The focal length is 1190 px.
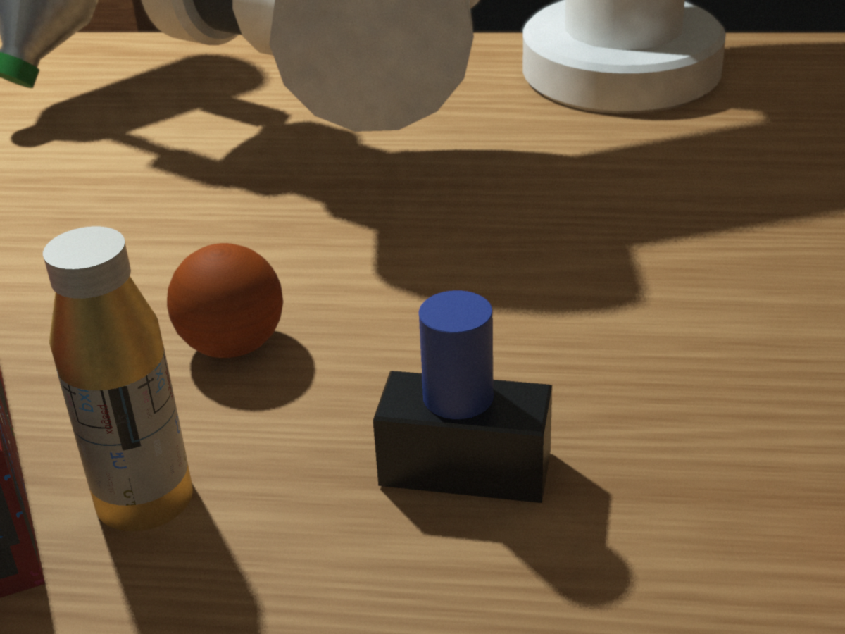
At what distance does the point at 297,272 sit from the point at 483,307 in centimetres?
20.7

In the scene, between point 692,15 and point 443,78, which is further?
point 692,15

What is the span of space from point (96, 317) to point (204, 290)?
119 millimetres

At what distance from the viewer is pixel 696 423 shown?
54.4 cm

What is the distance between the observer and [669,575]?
47.0 cm

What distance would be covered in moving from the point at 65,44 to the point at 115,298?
0.570 m

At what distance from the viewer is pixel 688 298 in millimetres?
625

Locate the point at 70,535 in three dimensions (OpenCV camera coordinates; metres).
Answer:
(-0.148, 0.092, 0.502)

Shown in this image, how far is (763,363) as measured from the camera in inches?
22.72

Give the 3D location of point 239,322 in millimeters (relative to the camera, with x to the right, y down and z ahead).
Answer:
(-87, 3, 566)

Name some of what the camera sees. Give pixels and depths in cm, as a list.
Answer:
- block (465,446): 49.4 cm
- bottle (115,382): 45.7 cm

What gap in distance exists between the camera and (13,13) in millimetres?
780

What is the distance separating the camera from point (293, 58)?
24.98 inches

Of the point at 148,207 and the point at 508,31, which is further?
the point at 508,31

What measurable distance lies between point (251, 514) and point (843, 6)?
8.195 ft

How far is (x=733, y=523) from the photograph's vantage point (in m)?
0.491

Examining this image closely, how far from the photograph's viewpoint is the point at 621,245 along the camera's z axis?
0.670m
